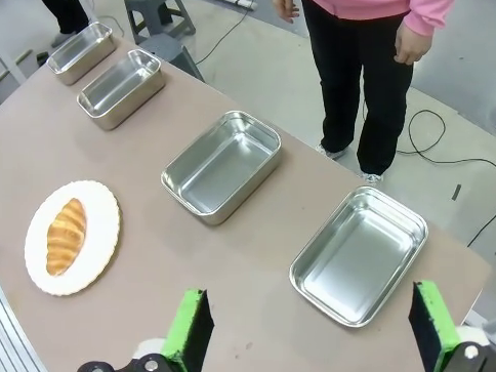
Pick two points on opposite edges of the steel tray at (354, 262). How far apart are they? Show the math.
Actual span ~ 18.8 cm
Edges: (320, 308), (398, 203)
Span in the image = sqrt((398 - 320)**2 + (308 - 203)**2) = 131 px
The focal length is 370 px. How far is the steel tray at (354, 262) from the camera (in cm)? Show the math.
Depth = focal length * actual span / span in the image = 370 * 18.8 / 131 = 53.1 cm
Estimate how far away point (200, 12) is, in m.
2.508
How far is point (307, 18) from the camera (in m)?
1.032
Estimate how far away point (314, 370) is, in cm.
46.5
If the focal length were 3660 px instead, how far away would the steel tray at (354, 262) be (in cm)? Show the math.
Depth = focal length * actual span / span in the image = 3660 * 18.8 / 131 = 525.3 cm
